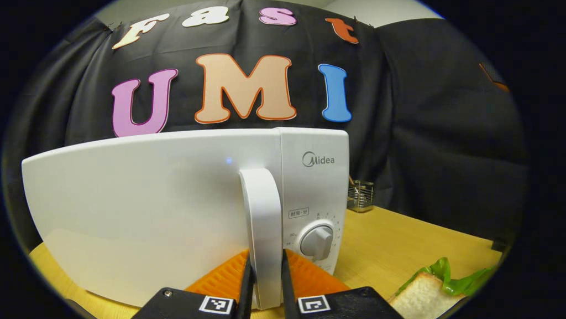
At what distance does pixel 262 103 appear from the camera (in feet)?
1.85

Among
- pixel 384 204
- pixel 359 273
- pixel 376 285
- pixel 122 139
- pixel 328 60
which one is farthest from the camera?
pixel 384 204

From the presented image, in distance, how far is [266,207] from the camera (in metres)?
0.10

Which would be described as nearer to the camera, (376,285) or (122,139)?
(122,139)

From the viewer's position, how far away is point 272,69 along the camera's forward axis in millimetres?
570

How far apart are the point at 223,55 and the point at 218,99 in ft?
0.72

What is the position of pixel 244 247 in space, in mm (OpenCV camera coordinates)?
(-29, 80, 122)

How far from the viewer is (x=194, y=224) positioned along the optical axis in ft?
0.36

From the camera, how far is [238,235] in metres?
0.12

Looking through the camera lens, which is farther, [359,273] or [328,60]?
[328,60]

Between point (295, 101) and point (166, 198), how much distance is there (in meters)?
0.59

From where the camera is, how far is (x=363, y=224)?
0.43 m

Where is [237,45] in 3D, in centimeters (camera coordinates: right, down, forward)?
(-16.0, -51.4, 54.2)

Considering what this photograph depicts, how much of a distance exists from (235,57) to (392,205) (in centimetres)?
107.9

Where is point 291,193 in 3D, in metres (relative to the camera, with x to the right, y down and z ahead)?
(0.007, 0.029, 0.135)

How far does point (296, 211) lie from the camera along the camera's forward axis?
0.14 meters

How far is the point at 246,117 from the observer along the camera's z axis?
1.800ft

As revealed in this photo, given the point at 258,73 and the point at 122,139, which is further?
the point at 258,73

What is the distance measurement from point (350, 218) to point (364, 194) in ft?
0.35

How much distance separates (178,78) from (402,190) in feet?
3.82

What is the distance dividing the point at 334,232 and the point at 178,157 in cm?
15.8

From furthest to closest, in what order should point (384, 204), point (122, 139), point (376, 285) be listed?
1. point (384, 204)
2. point (376, 285)
3. point (122, 139)

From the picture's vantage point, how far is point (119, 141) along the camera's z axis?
87 mm
